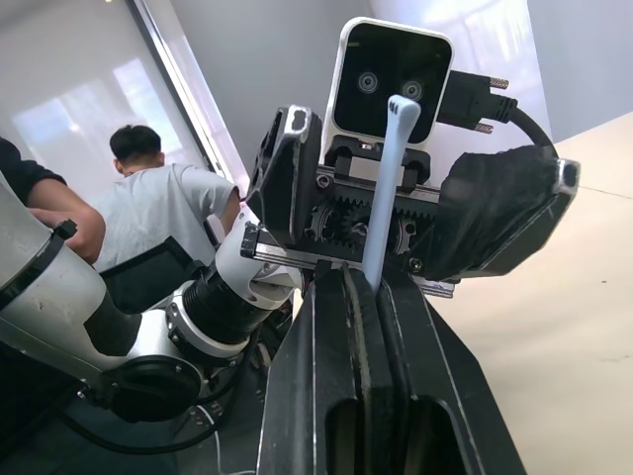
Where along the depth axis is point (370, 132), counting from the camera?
Roughly 14.9 centimetres from the viewpoint.
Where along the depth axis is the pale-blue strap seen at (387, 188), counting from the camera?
Roughly 8.6 centimetres from the viewpoint.
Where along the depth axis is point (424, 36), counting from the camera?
Roughly 13.7 centimetres from the viewpoint.
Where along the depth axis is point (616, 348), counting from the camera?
Roughly 24.3 centimetres from the viewpoint.
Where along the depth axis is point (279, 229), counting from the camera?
Roughly 11.0 centimetres from the viewpoint.
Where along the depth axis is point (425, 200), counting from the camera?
Roughly 13.3 centimetres from the viewpoint.
